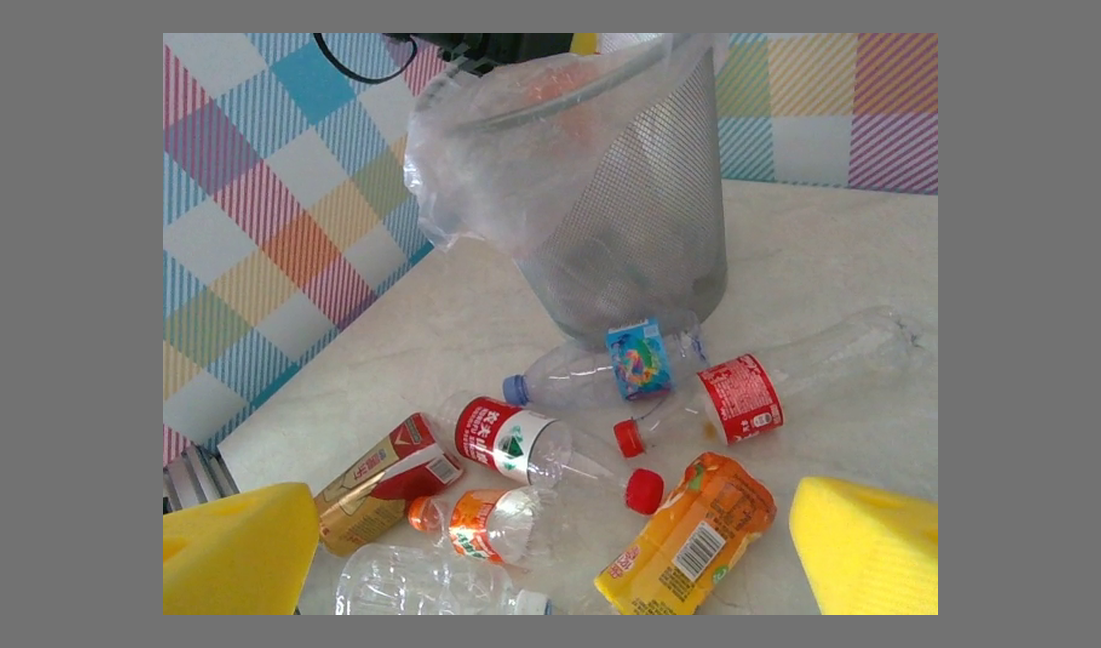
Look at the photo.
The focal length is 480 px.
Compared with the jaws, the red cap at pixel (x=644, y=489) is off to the right.
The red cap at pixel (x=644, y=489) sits 0.355 meters from the camera.
